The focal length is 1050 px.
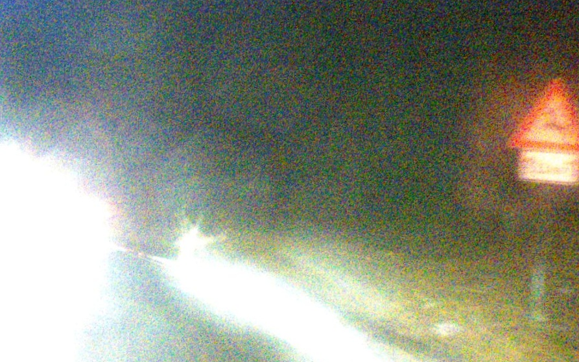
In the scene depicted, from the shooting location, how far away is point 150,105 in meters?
53.6

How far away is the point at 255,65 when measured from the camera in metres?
27.3

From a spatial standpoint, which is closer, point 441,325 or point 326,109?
point 441,325

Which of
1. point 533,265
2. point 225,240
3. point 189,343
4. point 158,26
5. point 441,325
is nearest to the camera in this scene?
point 189,343

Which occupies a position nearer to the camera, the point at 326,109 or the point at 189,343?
the point at 189,343

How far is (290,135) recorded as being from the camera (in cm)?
3440

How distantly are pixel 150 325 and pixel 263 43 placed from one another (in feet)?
42.8

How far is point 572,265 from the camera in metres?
18.7

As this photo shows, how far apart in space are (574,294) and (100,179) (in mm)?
63305

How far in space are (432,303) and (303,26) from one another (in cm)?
1293

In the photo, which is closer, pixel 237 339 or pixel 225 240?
pixel 237 339

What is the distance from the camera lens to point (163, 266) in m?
33.1

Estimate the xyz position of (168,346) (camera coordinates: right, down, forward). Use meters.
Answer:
(-1.46, 1.91, 12.54)

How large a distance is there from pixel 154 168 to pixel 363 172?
3486 cm

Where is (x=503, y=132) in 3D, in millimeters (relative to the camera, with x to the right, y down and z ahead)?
(2286, -497, 11539)

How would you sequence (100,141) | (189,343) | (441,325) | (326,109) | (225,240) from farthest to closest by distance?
(100,141) > (225,240) > (326,109) > (441,325) > (189,343)

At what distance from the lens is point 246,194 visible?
4263 cm

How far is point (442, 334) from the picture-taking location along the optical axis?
45.5ft

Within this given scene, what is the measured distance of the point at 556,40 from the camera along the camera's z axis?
1954cm

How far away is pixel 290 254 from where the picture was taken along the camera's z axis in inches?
1074

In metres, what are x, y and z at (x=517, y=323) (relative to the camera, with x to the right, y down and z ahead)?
(2.96, 1.78, 13.93)

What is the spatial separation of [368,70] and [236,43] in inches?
246

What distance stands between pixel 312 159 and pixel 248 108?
6796mm
